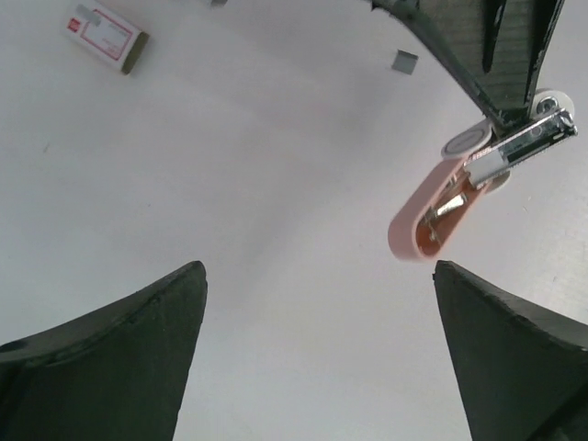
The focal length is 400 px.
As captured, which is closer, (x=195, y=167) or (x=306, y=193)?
(x=306, y=193)

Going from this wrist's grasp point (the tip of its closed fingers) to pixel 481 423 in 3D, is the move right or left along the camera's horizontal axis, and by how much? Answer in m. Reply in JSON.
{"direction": "right", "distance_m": 0.041}

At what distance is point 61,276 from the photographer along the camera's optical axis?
1.226ft

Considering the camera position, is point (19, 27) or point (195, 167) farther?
point (19, 27)

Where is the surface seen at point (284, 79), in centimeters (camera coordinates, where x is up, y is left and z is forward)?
(11.3, 0.7, 32.0)

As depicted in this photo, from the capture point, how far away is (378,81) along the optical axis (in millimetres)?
303

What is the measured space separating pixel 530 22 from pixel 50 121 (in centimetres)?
38.3

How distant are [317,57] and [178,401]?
27.0 centimetres

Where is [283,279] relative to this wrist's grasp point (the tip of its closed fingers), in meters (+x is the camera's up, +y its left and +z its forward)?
(-0.030, 0.018, 0.175)

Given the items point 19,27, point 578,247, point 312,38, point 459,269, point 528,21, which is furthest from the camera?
point 19,27

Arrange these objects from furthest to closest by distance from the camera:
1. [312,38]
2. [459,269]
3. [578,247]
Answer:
1. [312,38]
2. [578,247]
3. [459,269]

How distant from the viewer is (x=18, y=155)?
38.2cm

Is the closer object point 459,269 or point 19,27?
point 459,269

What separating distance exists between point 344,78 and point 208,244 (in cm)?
17.5

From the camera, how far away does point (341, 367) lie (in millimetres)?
314

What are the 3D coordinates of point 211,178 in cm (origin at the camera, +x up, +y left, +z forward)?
(3.5, 6.8, 33.7)

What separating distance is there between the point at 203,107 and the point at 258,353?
20.9cm

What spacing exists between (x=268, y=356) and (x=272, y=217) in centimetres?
11.5

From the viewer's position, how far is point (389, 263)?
304mm

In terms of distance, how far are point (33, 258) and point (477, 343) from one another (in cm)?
39.8

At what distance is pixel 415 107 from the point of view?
29.6 cm

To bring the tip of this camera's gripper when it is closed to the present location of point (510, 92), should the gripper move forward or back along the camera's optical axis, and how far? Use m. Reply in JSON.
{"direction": "forward", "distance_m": 0.025}

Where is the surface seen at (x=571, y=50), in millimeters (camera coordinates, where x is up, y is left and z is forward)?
(123, -200, 269)

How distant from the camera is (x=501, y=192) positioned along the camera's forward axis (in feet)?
0.928

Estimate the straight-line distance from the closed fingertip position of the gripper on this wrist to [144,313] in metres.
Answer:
0.067

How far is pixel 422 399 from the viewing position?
0.983 ft

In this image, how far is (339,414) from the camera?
31.5cm
